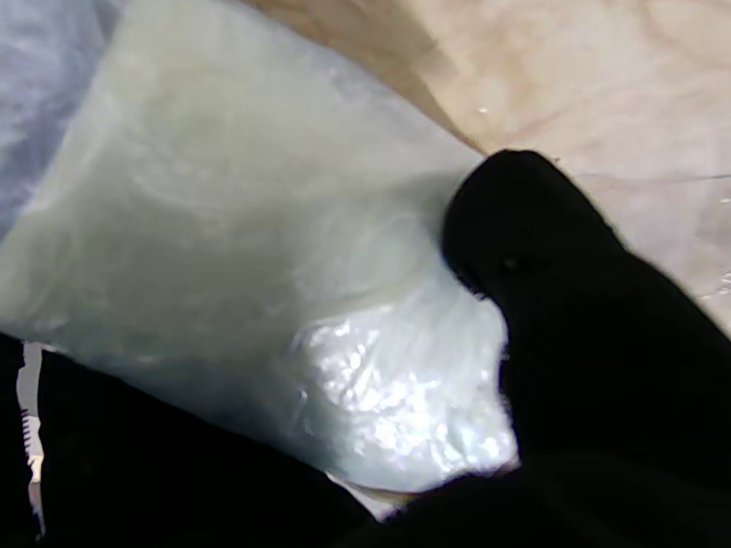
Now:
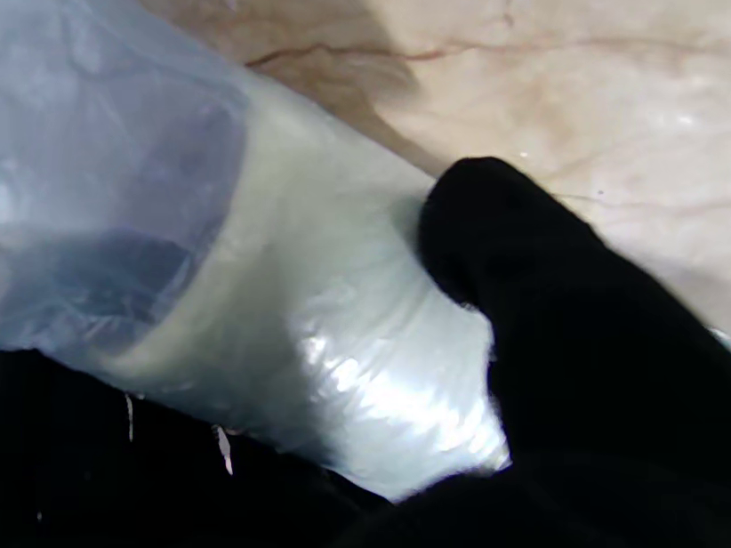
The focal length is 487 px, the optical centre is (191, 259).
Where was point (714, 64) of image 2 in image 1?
[682, 9]
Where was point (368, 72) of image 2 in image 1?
out of view
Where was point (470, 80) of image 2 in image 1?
[432, 13]
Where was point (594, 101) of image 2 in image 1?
[558, 48]
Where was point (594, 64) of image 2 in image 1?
[561, 1]
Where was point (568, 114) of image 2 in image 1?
[531, 62]
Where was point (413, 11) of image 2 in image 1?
out of view
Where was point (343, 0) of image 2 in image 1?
out of view
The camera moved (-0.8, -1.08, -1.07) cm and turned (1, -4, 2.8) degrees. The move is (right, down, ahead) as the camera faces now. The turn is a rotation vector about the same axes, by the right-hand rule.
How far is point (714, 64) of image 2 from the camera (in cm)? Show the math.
Same point in image 1: (682, 9)
Lens distortion: too large to triangulate
Estimated depth ≈ 9.1 cm
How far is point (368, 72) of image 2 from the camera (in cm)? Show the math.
Same point in image 1: out of view, so can't triangulate
Estimated depth ≈ 10.5 cm
